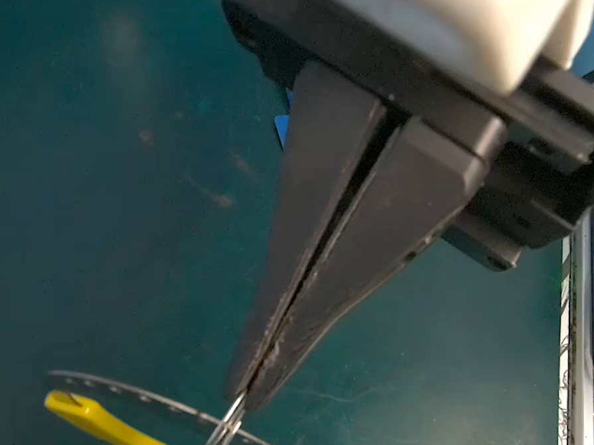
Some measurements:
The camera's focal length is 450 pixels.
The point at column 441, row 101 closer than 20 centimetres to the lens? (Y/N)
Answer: Y.
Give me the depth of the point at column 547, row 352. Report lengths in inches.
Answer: ~14.0 inches.
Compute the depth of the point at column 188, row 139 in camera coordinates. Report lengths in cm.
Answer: ~45.7 centimetres.
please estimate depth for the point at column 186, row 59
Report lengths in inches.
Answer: ~20.7 inches.
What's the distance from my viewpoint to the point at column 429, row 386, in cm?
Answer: ~33.3 centimetres.
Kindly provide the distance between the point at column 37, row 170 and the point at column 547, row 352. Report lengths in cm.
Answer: ~46.3 centimetres.
